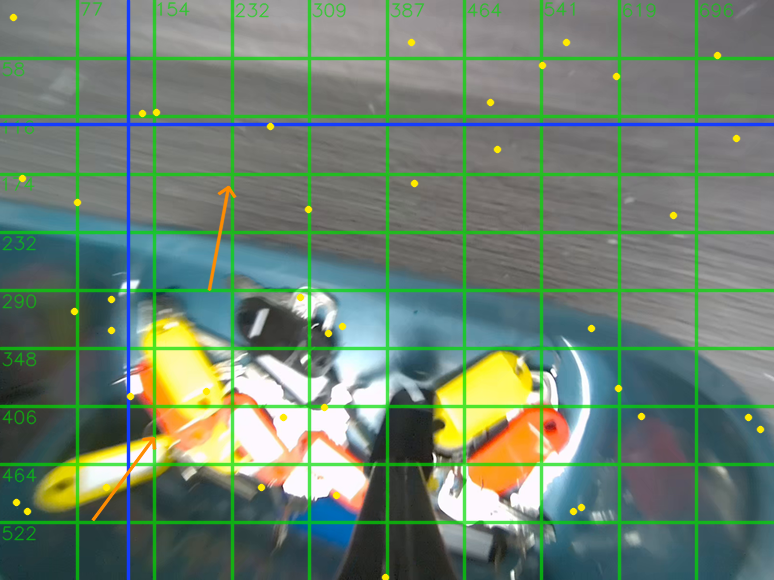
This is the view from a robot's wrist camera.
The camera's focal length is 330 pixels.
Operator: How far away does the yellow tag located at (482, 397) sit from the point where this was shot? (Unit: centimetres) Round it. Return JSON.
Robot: {"value_cm": 13}
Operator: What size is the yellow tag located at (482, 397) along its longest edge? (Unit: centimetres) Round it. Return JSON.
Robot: {"value_cm": 4}
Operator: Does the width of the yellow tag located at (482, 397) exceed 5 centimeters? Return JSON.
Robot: {"value": false}
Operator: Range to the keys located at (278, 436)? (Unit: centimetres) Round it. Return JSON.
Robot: {"value_cm": 16}
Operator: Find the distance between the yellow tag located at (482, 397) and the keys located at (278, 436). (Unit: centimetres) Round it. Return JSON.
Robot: {"value_cm": 10}
